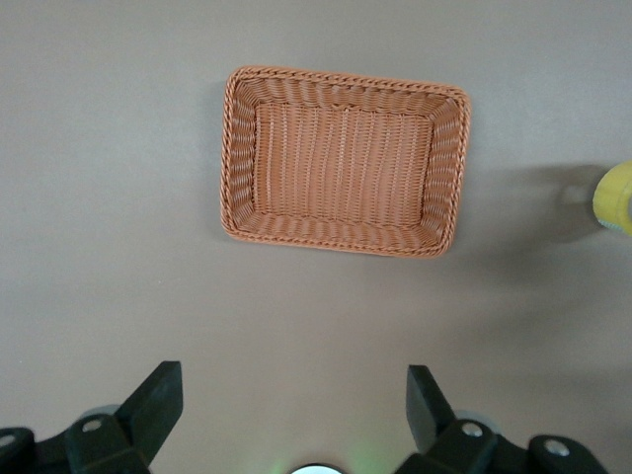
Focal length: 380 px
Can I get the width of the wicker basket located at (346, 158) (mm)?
248 mm.
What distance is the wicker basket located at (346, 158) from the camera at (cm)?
60.4 cm.
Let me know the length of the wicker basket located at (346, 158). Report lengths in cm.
34.7 cm.
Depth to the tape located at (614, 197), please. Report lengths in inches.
21.7 in.
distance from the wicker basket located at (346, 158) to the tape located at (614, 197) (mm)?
396 mm.
